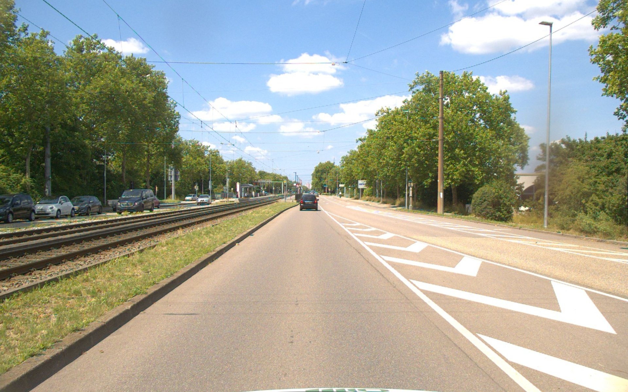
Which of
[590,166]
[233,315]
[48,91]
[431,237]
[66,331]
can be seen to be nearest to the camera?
[66,331]

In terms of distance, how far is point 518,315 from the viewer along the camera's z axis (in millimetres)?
7003

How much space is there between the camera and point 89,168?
5330 centimetres

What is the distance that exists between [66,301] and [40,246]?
7.74 m

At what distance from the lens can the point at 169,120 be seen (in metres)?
79.8

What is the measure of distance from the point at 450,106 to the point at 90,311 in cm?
4982

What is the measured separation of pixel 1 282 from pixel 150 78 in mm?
62492

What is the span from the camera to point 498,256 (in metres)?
14.1

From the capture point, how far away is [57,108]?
44.9m

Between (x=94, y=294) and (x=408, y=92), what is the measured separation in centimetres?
5131

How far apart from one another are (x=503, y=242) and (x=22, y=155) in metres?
40.3

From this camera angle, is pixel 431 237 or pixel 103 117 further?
pixel 103 117

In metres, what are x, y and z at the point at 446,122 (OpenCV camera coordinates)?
(12.45, -6.53, 51.48)

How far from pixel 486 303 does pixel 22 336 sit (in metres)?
5.96

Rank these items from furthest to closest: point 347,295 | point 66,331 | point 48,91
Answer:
1. point 48,91
2. point 347,295
3. point 66,331

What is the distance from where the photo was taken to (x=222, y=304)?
24.6 feet

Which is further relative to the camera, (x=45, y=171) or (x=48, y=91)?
(x=45, y=171)

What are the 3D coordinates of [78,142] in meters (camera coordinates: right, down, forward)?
(-22.08, -4.36, 48.33)

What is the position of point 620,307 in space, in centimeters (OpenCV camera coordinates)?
(437, 159, 766)

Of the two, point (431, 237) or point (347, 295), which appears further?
point (431, 237)

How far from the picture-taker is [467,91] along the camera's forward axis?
54608 mm

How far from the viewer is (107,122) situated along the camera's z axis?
2200 inches

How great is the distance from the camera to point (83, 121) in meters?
56.8
